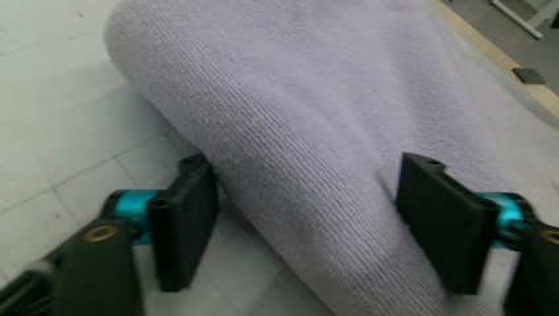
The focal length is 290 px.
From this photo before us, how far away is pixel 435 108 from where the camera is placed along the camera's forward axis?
0.144m

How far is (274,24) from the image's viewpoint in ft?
0.356

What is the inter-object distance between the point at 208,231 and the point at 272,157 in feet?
0.101

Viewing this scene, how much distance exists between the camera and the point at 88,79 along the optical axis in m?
0.114

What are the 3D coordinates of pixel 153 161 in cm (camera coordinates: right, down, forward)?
(-4.7, 0.1, 10.6)

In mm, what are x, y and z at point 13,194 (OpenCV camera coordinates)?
(-81, 11, 86)

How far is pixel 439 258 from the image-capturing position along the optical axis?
7.5 cm

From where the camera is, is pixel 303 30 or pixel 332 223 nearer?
pixel 332 223

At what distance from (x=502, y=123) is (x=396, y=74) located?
11.4cm

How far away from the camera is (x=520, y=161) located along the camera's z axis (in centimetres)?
18.9

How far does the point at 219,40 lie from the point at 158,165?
51 mm

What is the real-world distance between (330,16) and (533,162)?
17.3 cm

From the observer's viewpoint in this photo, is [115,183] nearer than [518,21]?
Yes

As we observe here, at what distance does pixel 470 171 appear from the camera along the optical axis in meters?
0.128

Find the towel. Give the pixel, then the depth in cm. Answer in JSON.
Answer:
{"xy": [310, 132], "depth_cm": 8.1}

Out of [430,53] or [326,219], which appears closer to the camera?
[326,219]

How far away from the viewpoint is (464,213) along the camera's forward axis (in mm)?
68

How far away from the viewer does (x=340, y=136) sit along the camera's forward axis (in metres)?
0.093
